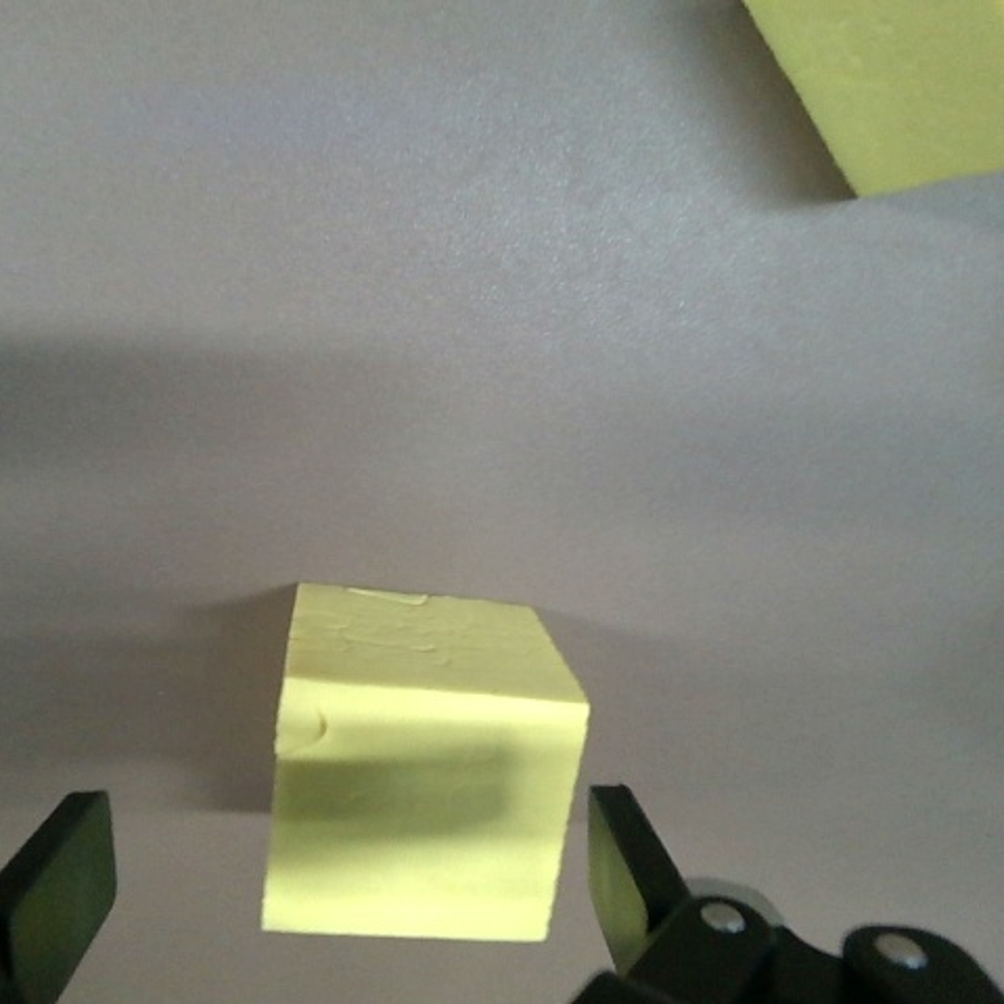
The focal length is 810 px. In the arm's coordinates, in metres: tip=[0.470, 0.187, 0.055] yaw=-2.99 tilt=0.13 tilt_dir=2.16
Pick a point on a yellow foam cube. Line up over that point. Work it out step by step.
Yellow foam cube: at (431, 720)
Where the gripper would land: (353, 798)
Error right in the picture ≈ 0.016 m
Error up in the picture ≈ 0.017 m
Picture right, in the arm's axes = (cos(yaw), sin(yaw)) = (cos(-2.99), sin(-2.99)) = (-0.989, -0.151)
Picture up, in the arm's axes = (-sin(yaw), cos(yaw)) = (0.151, -0.989)
Move = error right × picture right + error up × picture up = 0.016 × (-0.989, -0.151) + 0.017 × (0.151, -0.989) = (-0.013, -0.019) m
New position = tip + move = (0.470, 0.187) + (-0.013, -0.019) = (0.457, 0.168) m
Distance to move = √((-0.013)² + (-0.019)²) = 0.023 m
Lined up to begin with (within 0.02 m)? 0.023 ≥ 0.02, so no
